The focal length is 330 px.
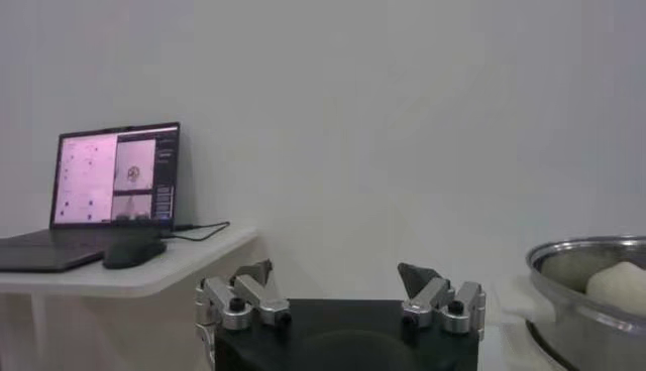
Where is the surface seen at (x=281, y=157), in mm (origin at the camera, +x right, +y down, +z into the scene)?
(-96, -64, 735)

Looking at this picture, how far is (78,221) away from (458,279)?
2.904 ft

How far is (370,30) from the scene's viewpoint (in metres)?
0.673

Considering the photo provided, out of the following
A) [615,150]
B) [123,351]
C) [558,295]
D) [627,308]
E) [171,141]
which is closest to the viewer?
[558,295]

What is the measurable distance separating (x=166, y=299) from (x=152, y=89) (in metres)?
0.518

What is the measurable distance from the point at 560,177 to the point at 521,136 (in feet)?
0.346

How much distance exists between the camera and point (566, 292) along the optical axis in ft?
0.944

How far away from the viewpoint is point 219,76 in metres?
0.752

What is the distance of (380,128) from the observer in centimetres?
68.5

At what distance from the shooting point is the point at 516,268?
649mm

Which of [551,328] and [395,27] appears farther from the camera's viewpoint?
[395,27]

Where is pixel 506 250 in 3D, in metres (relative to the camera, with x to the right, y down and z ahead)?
(0.358, 0.125, 0.650)

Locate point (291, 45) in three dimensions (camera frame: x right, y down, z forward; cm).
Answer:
(-7.2, -30.3, 71.1)

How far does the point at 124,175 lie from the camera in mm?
778

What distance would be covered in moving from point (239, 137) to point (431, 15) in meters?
0.472

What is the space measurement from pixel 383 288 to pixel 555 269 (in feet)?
1.170

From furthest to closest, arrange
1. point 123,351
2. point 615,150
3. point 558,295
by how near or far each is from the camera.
point 123,351 > point 615,150 > point 558,295

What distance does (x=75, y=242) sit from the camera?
25.46 inches

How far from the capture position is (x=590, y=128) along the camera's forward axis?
0.600 m

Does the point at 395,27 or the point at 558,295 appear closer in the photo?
the point at 558,295

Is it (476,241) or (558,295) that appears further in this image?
(476,241)

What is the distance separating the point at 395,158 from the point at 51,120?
88.6 cm

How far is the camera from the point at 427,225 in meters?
0.678
